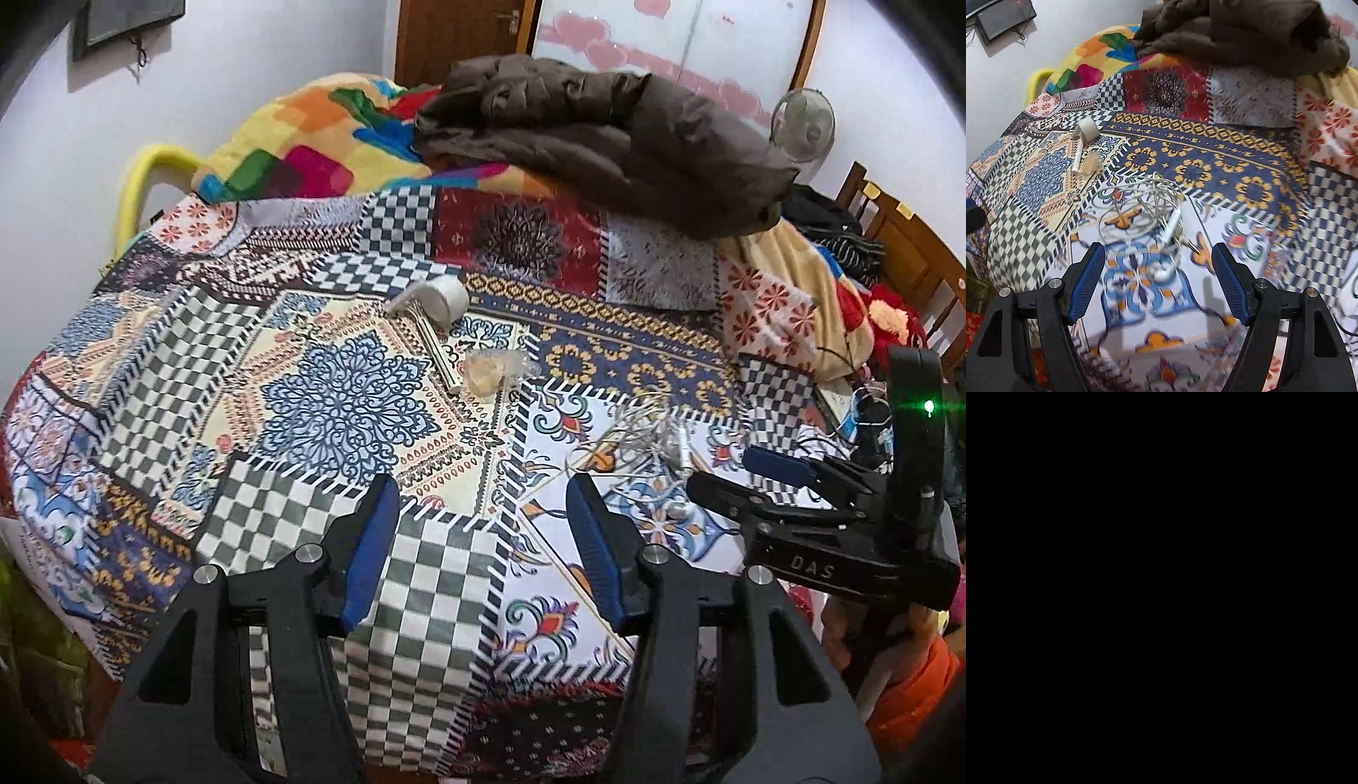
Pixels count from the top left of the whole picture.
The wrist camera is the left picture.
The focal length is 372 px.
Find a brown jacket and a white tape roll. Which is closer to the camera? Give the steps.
Brown jacket: pixel (604, 139), depth ≈ 33.6 cm
White tape roll: pixel (449, 299), depth ≈ 27.8 cm
Compare the depths: 27.8 < 33.6
Closer to the camera: white tape roll
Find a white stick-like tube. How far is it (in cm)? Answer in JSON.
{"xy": [437, 356], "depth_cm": 27.6}
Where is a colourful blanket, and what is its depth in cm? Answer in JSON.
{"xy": [301, 139], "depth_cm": 45.3}
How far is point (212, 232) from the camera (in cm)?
45.1
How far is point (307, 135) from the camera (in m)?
0.456
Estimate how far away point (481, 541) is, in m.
0.207
